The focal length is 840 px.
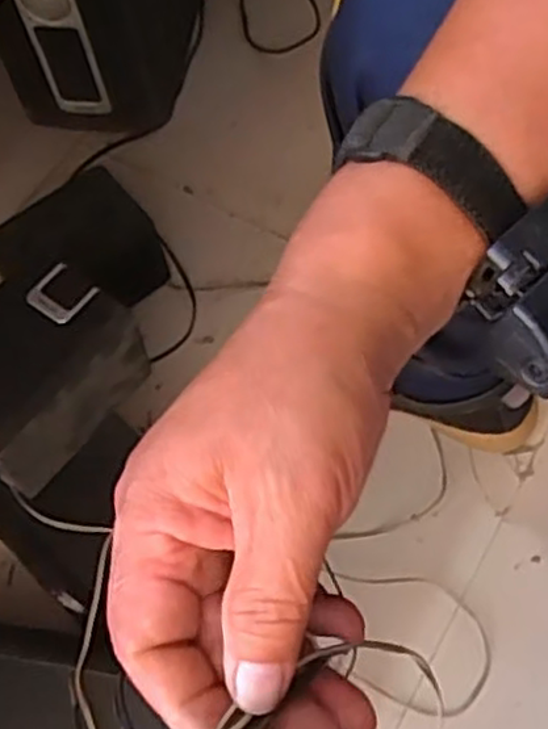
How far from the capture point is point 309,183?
1006 millimetres

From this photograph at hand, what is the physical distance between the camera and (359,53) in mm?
373

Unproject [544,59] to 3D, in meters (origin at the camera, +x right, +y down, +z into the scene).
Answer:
(0.087, -0.098, 0.268)

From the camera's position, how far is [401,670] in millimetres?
688

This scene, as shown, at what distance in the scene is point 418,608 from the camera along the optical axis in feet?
2.306

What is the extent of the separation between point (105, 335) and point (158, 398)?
8.19 inches

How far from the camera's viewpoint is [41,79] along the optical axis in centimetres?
94.0

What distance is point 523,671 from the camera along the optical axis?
68.2 centimetres

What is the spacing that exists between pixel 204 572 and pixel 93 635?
1.280 feet

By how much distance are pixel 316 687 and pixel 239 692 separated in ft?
0.107

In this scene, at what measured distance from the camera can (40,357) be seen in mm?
599

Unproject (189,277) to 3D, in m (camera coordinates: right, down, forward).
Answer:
(-0.085, -0.090, 0.876)

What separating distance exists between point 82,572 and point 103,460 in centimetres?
8.9

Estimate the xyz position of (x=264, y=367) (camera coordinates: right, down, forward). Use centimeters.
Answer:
(-0.2, 0.1, 24.1)

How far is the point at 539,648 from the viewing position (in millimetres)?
691

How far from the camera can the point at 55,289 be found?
62.1 centimetres

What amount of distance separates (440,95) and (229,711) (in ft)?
0.659
